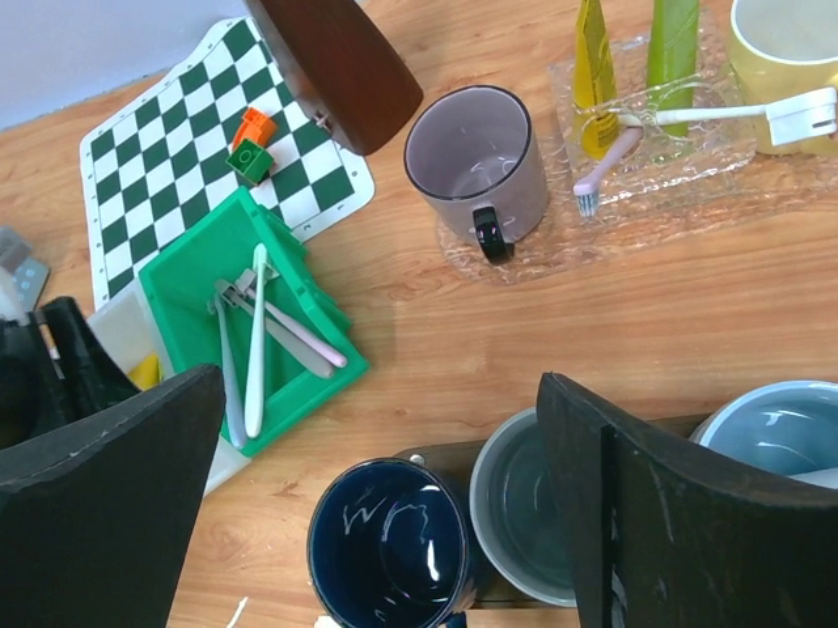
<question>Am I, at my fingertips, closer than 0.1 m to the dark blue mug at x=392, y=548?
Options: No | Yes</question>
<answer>No</answer>
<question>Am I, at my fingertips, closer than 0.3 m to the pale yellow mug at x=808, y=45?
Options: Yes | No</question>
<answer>No</answer>
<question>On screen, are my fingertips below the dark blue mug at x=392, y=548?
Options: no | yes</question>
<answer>no</answer>
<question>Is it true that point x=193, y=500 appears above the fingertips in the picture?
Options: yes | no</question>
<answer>no</answer>
